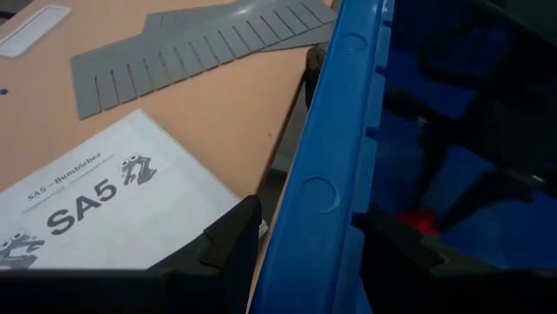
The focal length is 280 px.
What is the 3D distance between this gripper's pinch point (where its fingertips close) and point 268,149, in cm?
30.8

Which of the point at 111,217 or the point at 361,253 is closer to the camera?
the point at 361,253

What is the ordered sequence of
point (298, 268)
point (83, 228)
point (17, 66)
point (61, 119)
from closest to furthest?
point (298, 268) < point (83, 228) < point (61, 119) < point (17, 66)

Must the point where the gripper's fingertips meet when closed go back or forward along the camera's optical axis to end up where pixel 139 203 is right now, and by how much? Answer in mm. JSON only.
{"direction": "forward", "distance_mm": 249}

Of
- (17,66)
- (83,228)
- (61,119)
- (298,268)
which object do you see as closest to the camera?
(298,268)

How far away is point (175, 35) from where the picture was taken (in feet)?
1.919

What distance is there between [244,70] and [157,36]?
230mm

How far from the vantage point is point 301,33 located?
1.808 ft

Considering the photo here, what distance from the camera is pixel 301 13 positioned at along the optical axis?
1.916ft

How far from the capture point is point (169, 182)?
0.375 meters

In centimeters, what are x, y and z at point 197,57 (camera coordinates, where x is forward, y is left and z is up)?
(54.0, 15.9, 19.7)

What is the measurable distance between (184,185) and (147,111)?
0.184 meters

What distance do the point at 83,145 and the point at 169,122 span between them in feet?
0.421

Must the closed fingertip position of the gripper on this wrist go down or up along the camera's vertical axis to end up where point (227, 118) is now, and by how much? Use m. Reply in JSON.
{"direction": "up", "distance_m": 0.085}

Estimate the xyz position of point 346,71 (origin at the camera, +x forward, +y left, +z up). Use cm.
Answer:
(12.0, -2.8, 3.7)

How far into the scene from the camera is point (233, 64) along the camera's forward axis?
1.712 ft

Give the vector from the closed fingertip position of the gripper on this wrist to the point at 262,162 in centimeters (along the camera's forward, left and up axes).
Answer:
(29.4, 3.6, 1.4)

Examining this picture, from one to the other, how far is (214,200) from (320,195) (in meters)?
0.285

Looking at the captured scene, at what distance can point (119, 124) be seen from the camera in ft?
1.457

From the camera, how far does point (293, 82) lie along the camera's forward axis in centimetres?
48.4

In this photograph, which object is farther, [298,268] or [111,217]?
[111,217]

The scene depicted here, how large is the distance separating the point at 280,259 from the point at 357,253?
24 millimetres

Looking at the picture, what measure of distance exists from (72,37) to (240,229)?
0.760 meters

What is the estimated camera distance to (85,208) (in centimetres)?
35.6

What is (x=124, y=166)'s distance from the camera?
0.394 meters

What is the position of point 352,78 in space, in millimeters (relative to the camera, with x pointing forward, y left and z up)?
(119, -30, 34)

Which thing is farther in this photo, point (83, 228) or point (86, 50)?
point (86, 50)
